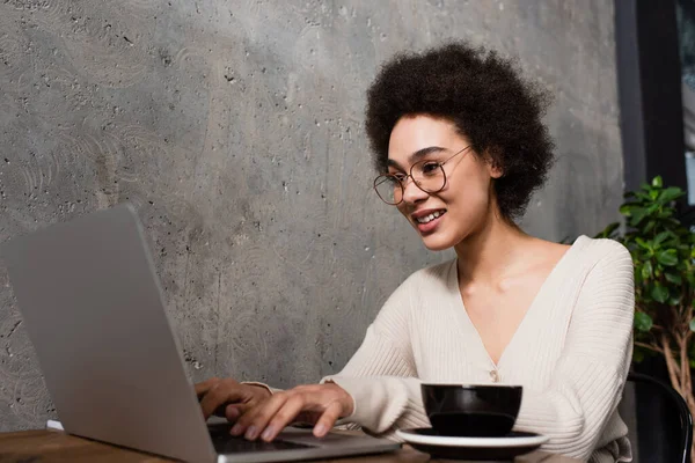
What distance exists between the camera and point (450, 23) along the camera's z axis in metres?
2.36

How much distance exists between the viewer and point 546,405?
994mm

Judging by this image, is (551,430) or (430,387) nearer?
(430,387)

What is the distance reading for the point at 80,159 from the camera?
139 cm

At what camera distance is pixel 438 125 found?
1.51 meters

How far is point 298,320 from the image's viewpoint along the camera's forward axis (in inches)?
70.0

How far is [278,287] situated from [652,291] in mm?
1295

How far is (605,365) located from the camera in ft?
3.76

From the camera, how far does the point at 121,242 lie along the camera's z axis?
0.67 meters

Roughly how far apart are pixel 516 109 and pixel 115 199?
88 centimetres

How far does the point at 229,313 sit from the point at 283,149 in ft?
1.42

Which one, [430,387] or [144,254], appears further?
[430,387]

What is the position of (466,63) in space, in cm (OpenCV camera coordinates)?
(27, -38, 162)

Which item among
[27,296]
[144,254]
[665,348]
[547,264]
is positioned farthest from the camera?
[665,348]

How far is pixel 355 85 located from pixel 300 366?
2.58 ft

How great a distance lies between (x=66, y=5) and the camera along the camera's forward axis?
1.41 metres

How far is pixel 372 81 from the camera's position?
2027mm

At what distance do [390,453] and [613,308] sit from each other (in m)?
0.63

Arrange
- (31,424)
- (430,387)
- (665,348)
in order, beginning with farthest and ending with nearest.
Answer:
1. (665,348)
2. (31,424)
3. (430,387)

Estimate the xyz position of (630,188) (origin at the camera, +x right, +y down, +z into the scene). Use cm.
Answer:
(126, -19, 319)

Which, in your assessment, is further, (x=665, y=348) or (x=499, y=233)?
(x=665, y=348)

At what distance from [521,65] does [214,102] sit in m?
1.42

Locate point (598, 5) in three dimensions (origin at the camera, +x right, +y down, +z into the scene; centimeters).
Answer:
(113, -102, 322)
